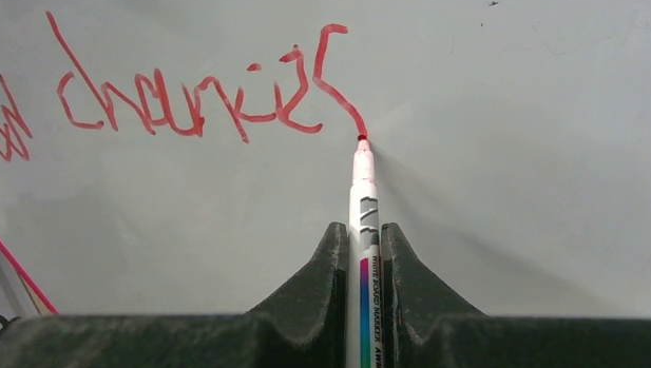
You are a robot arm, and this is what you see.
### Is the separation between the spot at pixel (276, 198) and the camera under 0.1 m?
no

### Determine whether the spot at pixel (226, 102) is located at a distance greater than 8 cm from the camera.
yes

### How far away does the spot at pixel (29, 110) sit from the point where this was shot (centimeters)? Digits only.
24.8

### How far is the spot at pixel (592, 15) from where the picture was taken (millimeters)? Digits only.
135

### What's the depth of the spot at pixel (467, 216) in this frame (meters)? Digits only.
0.192

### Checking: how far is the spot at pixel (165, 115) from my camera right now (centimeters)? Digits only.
21.9

